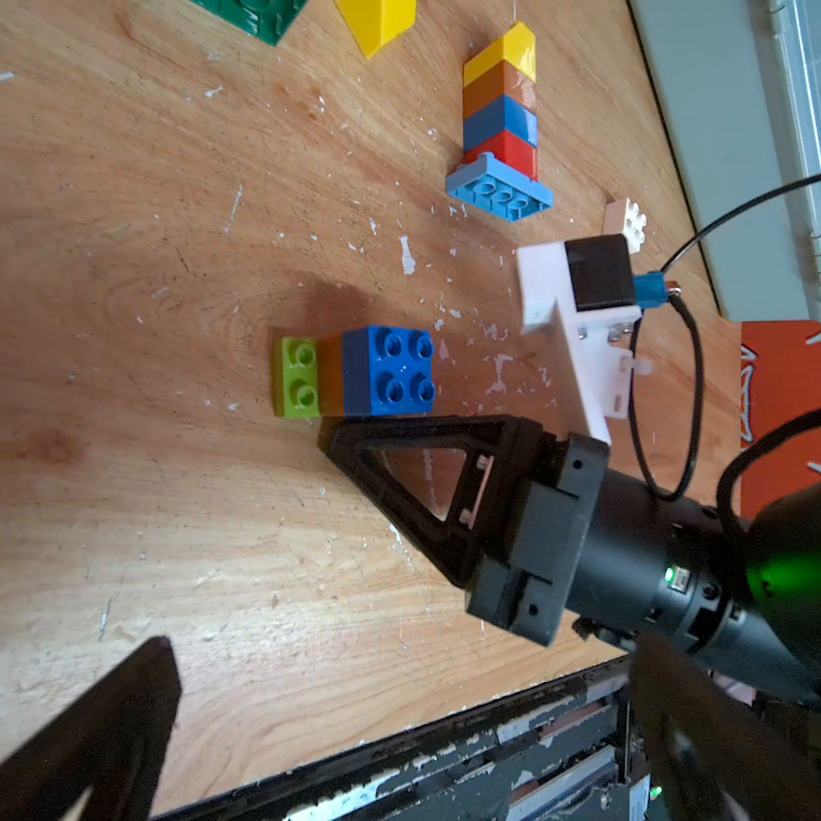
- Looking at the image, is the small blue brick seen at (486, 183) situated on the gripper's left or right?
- Right.
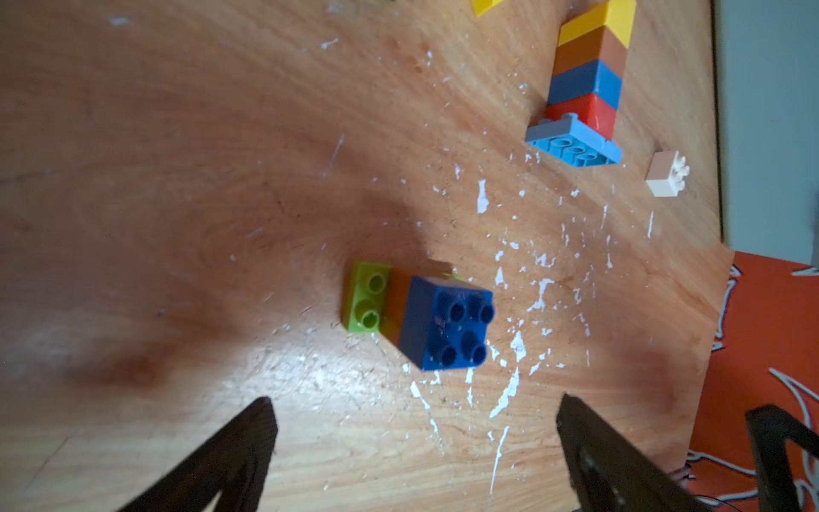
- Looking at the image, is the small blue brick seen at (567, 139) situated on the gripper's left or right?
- Right.
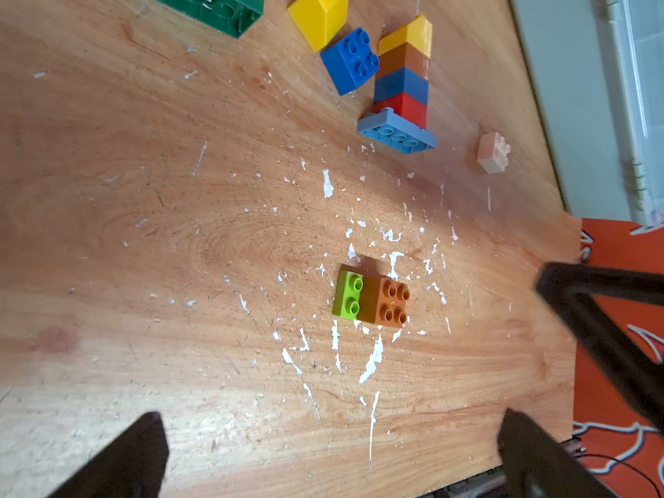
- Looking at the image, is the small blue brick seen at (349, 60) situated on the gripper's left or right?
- Right.
